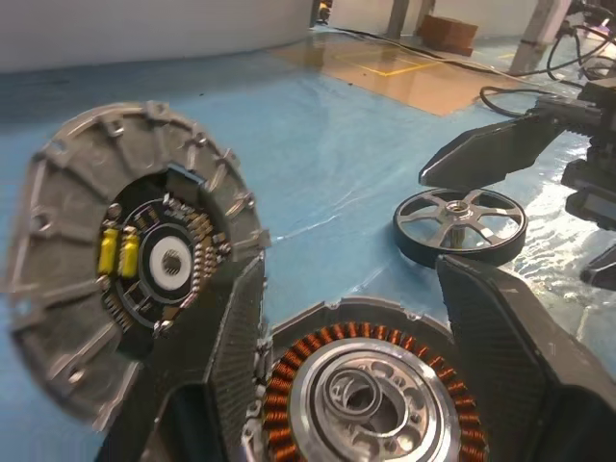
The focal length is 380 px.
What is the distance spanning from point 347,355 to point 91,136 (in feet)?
0.370

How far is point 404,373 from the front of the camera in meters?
0.143

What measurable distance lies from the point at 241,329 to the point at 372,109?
1.542 feet

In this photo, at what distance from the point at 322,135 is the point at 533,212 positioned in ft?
0.706

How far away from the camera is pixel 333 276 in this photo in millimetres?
227

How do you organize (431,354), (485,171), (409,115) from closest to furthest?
(431,354)
(485,171)
(409,115)

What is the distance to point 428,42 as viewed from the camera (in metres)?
0.953

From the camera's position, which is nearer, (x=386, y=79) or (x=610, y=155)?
(x=610, y=155)

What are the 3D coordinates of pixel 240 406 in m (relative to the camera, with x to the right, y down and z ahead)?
(-0.013, 0.034, 0.075)

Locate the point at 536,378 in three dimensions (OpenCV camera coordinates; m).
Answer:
(0.038, 0.024, 0.063)

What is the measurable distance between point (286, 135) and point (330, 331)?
0.279 meters

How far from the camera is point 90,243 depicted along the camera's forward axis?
8.8 centimetres

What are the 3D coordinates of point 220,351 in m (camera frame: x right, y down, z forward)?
(-0.015, 0.020, 0.064)

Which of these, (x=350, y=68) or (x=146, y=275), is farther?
(x=350, y=68)

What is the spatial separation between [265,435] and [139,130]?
0.332 feet

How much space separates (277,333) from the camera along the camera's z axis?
0.488 ft

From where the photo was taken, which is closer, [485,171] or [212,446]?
[212,446]

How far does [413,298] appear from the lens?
217 mm

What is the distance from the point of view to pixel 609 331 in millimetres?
215

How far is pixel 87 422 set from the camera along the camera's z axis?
82mm

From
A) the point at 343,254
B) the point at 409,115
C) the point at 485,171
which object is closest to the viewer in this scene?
the point at 485,171

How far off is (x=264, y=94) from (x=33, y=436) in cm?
44.3

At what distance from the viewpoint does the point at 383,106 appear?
51.1 cm
